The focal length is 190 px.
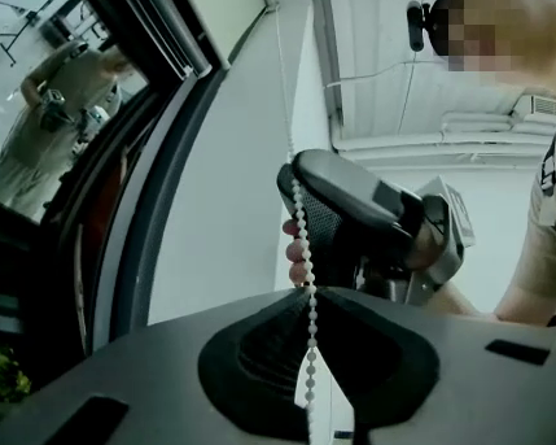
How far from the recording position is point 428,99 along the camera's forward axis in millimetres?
1223

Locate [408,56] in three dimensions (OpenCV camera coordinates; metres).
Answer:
(0.942, -1.225, 0.934)

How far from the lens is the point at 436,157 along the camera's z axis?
155.6 centimetres

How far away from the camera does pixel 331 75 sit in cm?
127.9

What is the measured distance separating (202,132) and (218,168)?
0.441ft

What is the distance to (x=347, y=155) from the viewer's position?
166.7 centimetres

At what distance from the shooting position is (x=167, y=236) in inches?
14.09

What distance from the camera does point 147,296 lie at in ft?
1.06

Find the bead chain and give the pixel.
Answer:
[307,288]

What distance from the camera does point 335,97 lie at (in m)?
1.50

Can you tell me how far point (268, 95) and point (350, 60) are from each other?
1065 mm

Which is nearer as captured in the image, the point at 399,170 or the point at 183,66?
the point at 183,66

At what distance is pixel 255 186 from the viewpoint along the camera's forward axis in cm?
32.3

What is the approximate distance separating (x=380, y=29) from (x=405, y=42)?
0.713 feet

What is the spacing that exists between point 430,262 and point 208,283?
0.953ft

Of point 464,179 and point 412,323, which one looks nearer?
point 412,323

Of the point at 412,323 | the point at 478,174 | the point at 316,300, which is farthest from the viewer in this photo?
the point at 478,174

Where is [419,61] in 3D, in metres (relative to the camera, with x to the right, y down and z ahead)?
(1.043, -1.209, 0.939)
